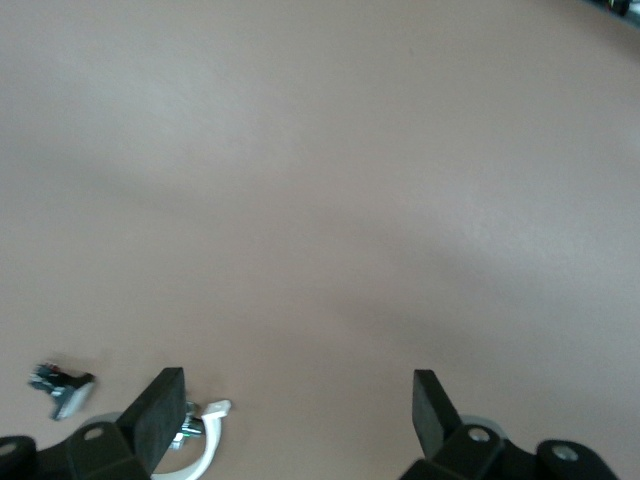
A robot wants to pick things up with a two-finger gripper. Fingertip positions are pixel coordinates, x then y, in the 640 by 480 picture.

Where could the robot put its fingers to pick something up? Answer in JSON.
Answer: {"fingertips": [[29, 362], [91, 405]]}

